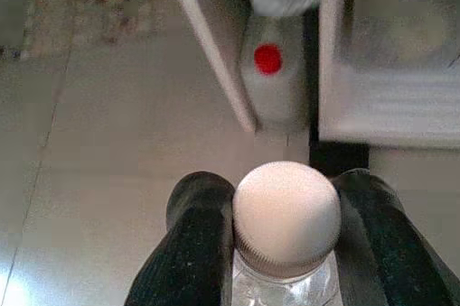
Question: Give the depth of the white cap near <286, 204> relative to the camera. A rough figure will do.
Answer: 9 centimetres

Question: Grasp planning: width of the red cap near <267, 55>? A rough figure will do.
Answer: 4 centimetres

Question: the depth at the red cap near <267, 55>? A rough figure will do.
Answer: 51 centimetres

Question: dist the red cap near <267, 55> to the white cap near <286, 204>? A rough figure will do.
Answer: 46 centimetres

